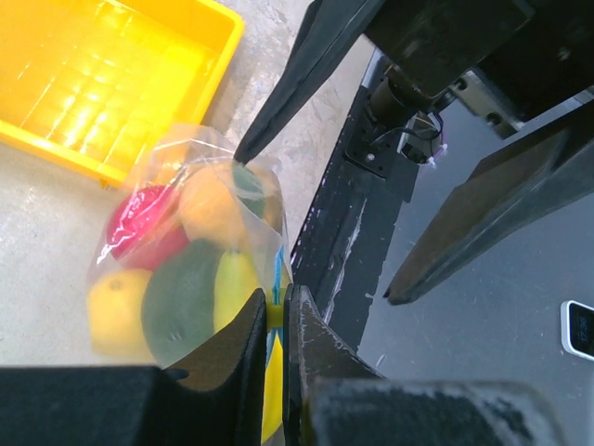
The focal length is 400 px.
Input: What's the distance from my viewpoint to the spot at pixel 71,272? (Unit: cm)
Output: Around 38.1 centimeters
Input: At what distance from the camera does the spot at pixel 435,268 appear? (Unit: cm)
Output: Around 11.8 centimeters
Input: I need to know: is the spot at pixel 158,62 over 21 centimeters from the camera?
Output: Yes
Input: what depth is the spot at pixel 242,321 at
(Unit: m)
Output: Around 0.104 meters
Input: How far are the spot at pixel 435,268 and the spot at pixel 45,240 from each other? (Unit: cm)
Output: Around 38.4 centimeters
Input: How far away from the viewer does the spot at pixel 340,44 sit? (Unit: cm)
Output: Around 11.1 centimeters
